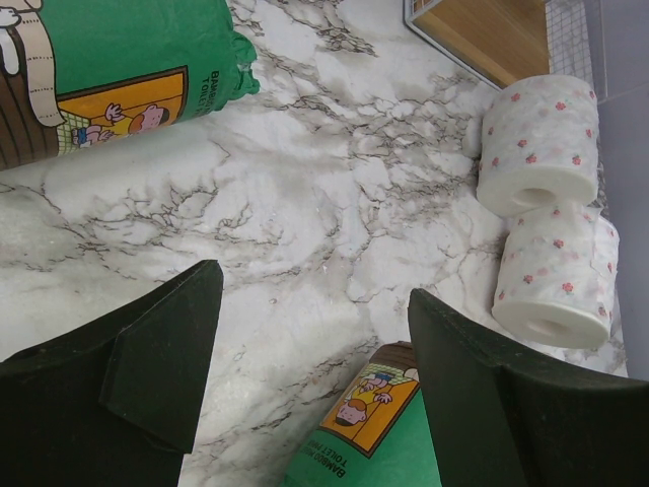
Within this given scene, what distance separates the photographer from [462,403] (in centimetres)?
9.9

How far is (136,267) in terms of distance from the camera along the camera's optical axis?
0.229 metres

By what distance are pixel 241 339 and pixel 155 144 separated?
135 millimetres

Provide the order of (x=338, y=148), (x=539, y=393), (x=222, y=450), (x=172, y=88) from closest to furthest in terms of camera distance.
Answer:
(x=539, y=393) < (x=172, y=88) < (x=222, y=450) < (x=338, y=148)

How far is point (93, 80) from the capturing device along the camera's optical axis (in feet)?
0.495

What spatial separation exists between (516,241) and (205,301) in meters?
0.387

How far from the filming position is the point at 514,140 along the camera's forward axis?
0.394 meters

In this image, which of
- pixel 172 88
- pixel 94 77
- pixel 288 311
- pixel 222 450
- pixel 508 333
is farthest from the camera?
pixel 508 333

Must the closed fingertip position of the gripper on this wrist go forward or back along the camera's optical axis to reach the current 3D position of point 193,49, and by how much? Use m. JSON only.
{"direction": "forward", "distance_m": 0.025}

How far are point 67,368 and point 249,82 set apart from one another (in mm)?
210

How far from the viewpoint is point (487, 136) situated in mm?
431

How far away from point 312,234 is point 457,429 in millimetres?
217

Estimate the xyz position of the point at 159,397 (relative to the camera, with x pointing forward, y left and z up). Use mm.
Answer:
(91, 39, -34)

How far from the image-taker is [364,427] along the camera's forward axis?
0.232 meters

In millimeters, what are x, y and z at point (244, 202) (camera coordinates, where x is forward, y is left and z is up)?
(275, 57, 32)

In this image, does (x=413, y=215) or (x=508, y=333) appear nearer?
(x=413, y=215)

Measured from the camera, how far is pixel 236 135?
277mm

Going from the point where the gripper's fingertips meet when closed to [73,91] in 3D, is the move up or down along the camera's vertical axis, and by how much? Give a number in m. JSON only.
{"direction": "up", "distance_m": 0.078}

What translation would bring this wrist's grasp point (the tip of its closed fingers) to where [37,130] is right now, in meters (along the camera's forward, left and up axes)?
(0.001, 0.104, 0.064)

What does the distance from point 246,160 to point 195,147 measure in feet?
0.120

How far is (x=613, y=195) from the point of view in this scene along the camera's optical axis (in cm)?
70.5

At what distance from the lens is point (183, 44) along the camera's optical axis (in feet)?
0.555

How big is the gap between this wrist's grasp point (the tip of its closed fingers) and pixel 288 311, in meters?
0.141

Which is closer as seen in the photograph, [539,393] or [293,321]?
[539,393]

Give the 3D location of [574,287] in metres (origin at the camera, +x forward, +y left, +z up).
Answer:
(0.368, -0.231, -0.037)

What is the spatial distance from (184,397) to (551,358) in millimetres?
91

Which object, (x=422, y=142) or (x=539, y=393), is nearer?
(x=539, y=393)
